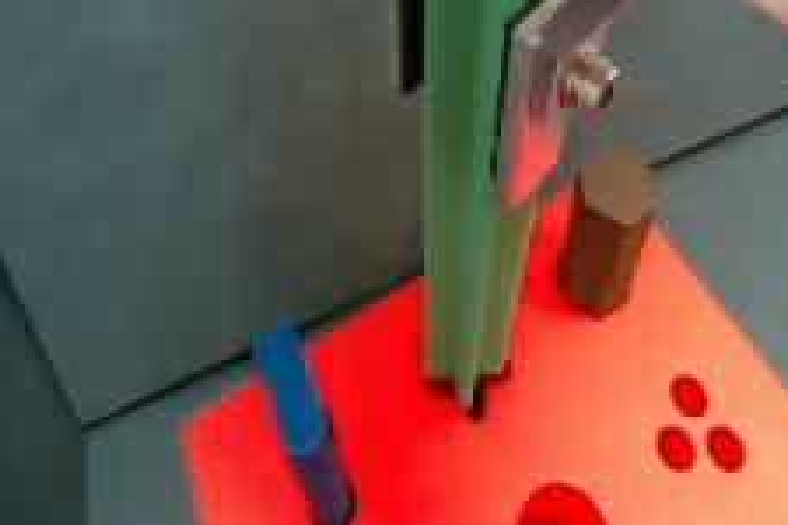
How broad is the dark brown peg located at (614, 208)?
30mm
